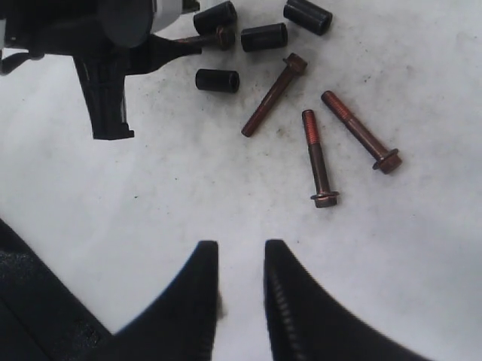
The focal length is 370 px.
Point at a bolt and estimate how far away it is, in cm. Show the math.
Pixel: (297, 65)
Endpoints: (244, 126), (300, 57)
Apparent span = sqrt((300 - 244)^2 + (126 - 57)^2) = 89 px
Real span ≈ 6.9 cm
Distance from the camera = focal length * real span / apparent span = 370 * 6.9 / 89 = 28.7 cm
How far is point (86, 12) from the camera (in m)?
0.19
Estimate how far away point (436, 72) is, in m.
0.25
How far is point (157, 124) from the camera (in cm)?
34.2
